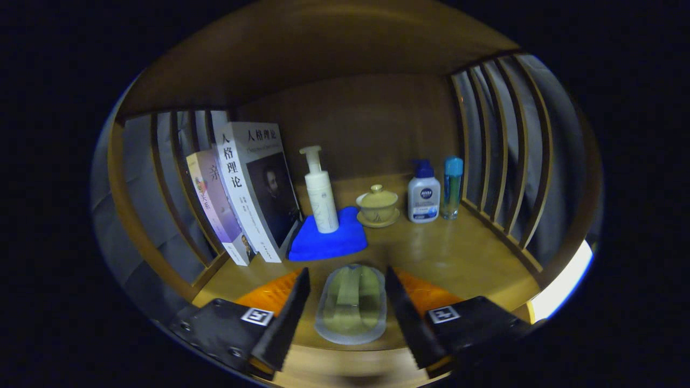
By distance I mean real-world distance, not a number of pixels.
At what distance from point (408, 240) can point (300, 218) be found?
9.64 inches

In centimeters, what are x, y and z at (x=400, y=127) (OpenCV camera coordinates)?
(11.0, -17.7, 32.9)

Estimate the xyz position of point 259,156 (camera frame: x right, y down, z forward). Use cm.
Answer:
(-14.6, -8.5, 25.5)

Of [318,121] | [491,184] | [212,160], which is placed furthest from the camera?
[318,121]

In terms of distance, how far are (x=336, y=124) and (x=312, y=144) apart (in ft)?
0.236

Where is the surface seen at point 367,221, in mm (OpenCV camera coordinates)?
(37, 45, 332)

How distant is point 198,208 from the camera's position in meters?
0.233

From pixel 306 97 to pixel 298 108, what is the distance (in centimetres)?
3.4

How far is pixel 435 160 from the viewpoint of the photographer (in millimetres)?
350

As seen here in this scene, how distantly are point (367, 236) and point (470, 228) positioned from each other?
200 mm

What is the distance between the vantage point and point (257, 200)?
243 mm

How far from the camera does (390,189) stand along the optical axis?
388 millimetres

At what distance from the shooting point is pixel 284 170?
349 millimetres

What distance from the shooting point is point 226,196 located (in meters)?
0.243

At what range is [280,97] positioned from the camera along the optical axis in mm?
313

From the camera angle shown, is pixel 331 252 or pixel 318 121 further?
pixel 318 121

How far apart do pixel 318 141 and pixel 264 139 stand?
0.391 ft

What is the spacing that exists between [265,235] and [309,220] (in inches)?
4.86

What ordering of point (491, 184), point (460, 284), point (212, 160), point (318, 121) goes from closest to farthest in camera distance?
point (460, 284) < point (212, 160) < point (491, 184) < point (318, 121)

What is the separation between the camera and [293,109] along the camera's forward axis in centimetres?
32.5

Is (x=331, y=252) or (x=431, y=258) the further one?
(x=331, y=252)

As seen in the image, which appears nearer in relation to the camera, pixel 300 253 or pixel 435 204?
pixel 300 253

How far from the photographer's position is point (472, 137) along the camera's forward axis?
0.903ft
